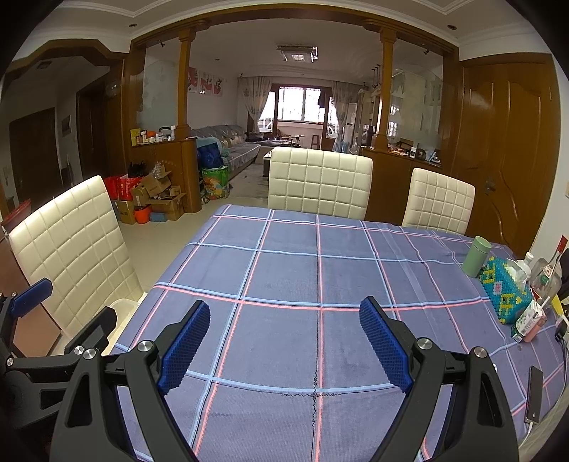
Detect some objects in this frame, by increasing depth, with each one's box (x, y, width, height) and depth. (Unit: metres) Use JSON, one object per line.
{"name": "cream leather chair", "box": [402, 168, 73, 67], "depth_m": 0.795}
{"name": "cream leather chair", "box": [268, 147, 105, 73], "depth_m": 0.799}
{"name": "red bag", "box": [119, 177, 24, 24], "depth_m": 1.910}
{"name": "red bag", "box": [103, 176, 18, 24], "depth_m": 1.929}
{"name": "cardboard box", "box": [140, 165, 31, 33], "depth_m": 2.004}
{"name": "cardboard box", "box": [131, 184, 19, 23], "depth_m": 2.014}
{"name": "cardboard box", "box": [117, 200, 19, 24], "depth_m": 2.020}
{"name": "orange bucket", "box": [134, 205, 17, 19], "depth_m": 2.098}
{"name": "cardboard box", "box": [149, 193, 37, 28], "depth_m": 2.151}
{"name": "cardboard box", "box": [168, 186, 14, 11], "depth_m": 2.155}
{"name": "gray sofa", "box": [191, 125, 70, 54], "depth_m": 3.593}
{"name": "gray curtain", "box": [332, 81, 29, 71], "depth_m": 4.590}
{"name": "gray curtain", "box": [238, 77, 34, 56], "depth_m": 4.731}

